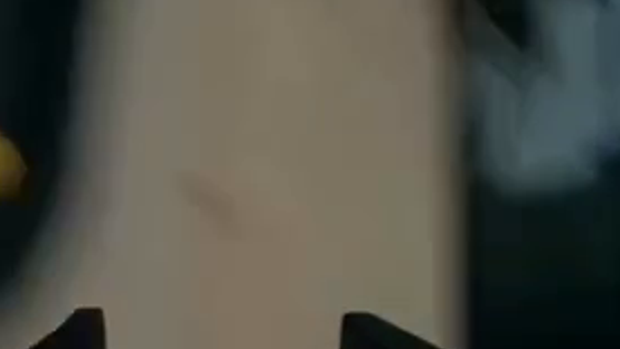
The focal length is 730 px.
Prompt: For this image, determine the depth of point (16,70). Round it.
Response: approximately 9 inches

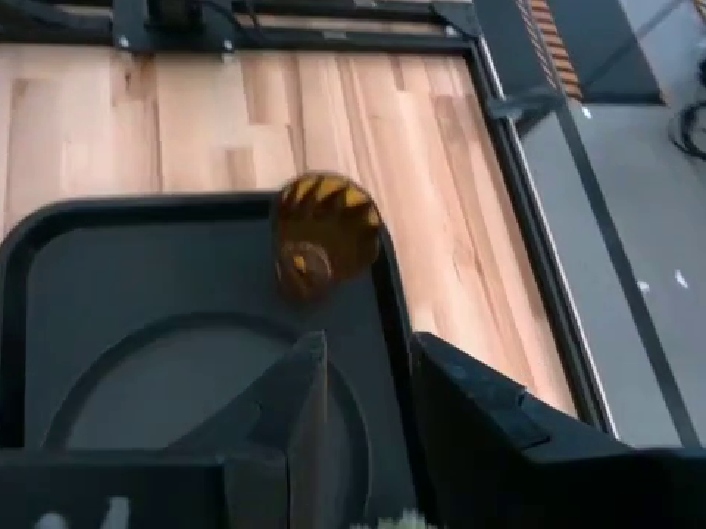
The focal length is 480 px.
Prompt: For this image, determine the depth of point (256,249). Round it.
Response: approximately 18 inches

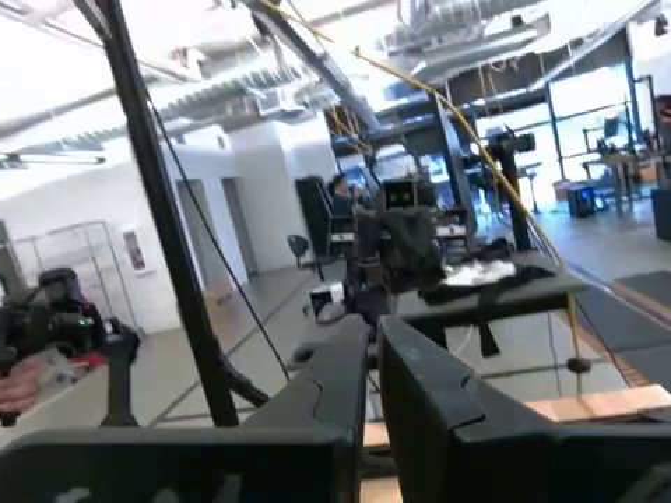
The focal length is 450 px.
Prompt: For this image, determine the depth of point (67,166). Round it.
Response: approximately 206 inches

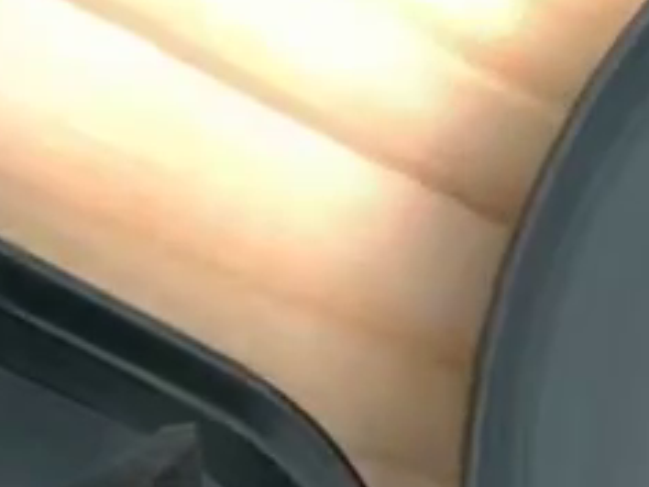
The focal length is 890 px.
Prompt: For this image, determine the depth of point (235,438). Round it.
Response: approximately 6 inches

